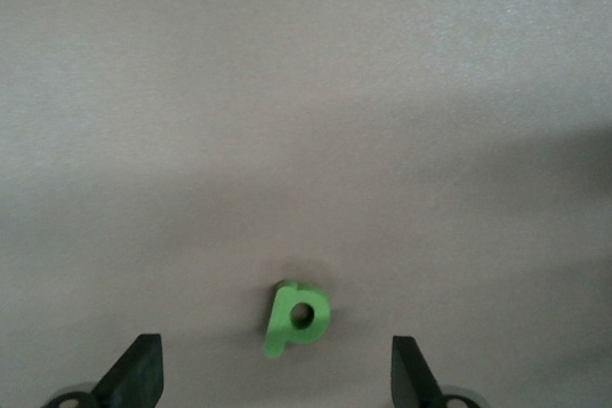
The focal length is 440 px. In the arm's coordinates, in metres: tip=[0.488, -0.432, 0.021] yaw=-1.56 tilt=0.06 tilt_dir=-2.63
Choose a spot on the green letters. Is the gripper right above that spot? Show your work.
Green letters: at (297, 317)
Where the gripper would land: (277, 339)
Error right in the picture ≈ 0.009 m
Error up in the picture ≈ 0.008 m
Picture right, in the arm's axes = (cos(yaw), sin(yaw)) = (cos(-1.56), sin(-1.56)) = (0.011, -1.000)
Picture up, in the arm's axes = (-sin(yaw), cos(yaw)) = (1.000, 0.011)
Move = error right × picture right + error up × picture up = 0.009 × (0.011, -1.000) + 0.008 × (1.000, 0.011) = (0.008, -0.009) m
Goal = tip + move = (0.488, -0.432) + (0.008, -0.009) = (0.496, -0.441) m
Distance to move = √(0.008² + (-0.009)²) = 0.012 m
Lined up (within 0.02 m)? 0.012 < 0.02, so yes
